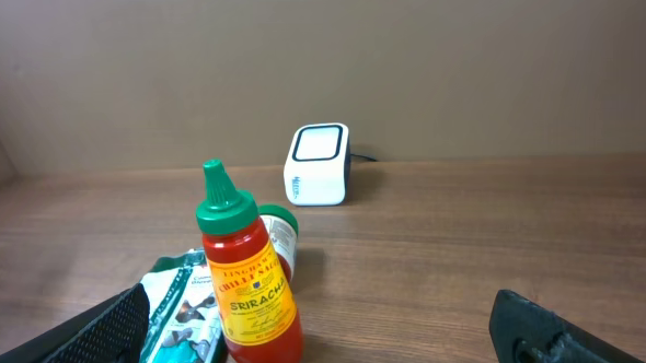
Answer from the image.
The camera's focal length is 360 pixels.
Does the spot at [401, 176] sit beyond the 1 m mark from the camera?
no
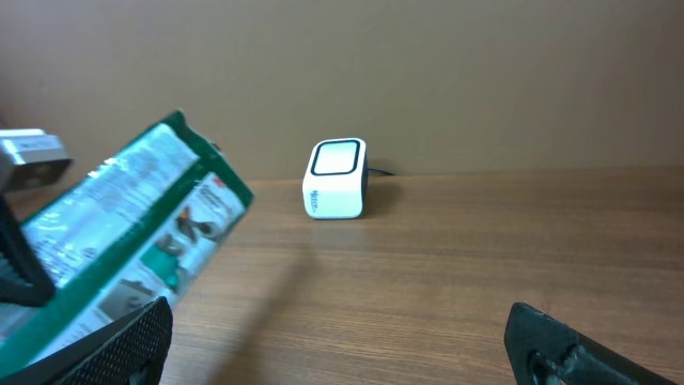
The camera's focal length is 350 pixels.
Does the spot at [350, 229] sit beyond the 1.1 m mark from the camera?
no
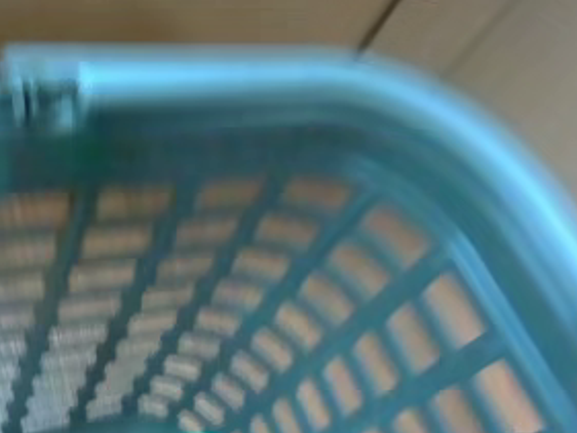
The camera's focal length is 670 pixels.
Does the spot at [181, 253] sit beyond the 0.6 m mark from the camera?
no
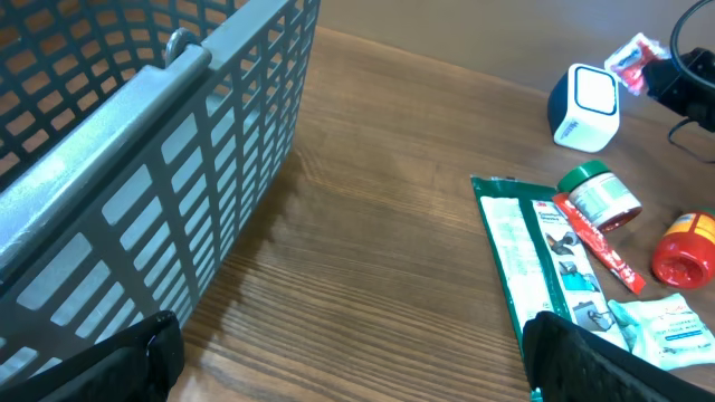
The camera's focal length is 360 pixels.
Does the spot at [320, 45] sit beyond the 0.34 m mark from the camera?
yes
